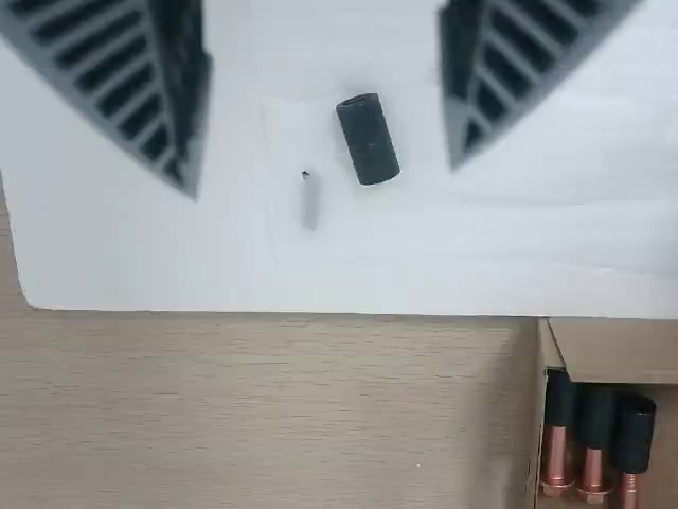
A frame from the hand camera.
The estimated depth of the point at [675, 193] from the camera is 18.9 cm.
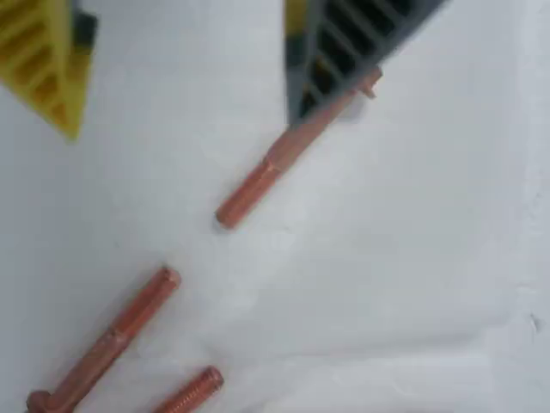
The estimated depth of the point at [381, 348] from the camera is 25.7 cm.
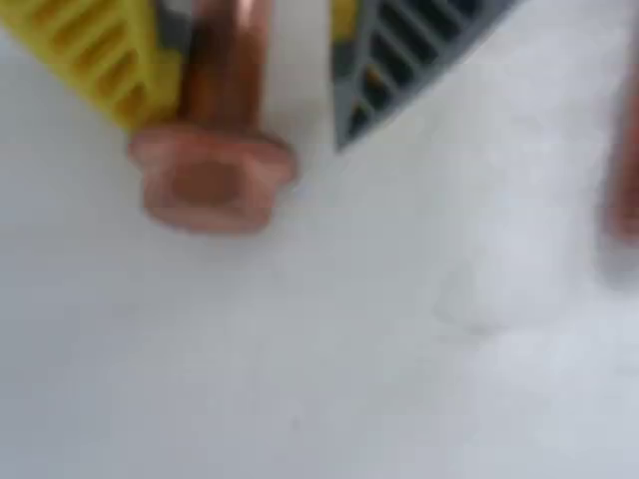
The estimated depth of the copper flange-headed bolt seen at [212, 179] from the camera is 10.7 cm.
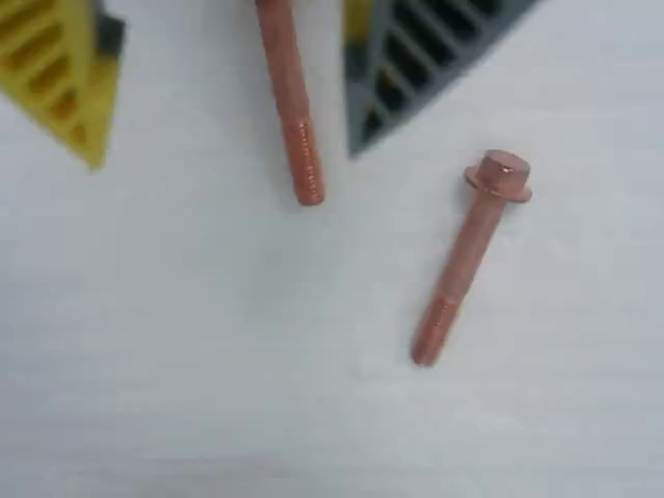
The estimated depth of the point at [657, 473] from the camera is 23.4 cm.
